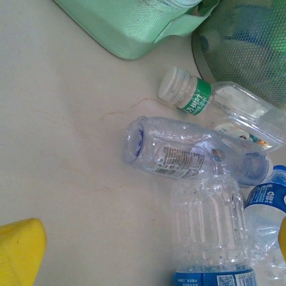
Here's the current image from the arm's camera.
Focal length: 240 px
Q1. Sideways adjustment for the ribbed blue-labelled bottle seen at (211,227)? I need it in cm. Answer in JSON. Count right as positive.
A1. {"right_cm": 4.0}

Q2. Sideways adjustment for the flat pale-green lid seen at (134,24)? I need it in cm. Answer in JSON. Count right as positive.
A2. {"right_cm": -2.5}

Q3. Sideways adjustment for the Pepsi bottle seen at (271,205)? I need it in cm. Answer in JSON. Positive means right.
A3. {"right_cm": 11.3}

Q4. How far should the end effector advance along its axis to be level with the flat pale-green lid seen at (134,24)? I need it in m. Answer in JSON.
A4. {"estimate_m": 0.181}

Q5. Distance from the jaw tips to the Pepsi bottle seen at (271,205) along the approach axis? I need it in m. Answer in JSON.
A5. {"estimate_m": 0.116}

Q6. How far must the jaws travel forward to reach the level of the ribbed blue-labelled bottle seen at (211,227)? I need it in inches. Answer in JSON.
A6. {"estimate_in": 2.6}

